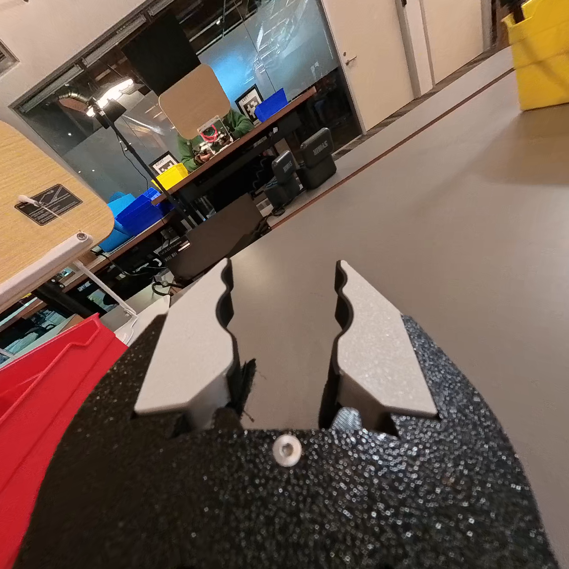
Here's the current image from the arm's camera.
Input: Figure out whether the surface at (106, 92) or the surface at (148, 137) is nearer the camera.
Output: the surface at (106, 92)
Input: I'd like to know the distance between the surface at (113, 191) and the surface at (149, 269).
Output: 1.88 metres
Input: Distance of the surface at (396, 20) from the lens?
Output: 3.17 metres
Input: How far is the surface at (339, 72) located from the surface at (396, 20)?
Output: 0.93 metres
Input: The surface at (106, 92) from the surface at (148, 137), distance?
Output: 2.42 metres
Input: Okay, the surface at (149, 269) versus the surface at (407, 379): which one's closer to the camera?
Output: the surface at (407, 379)
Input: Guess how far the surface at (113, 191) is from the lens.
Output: 3.34 metres
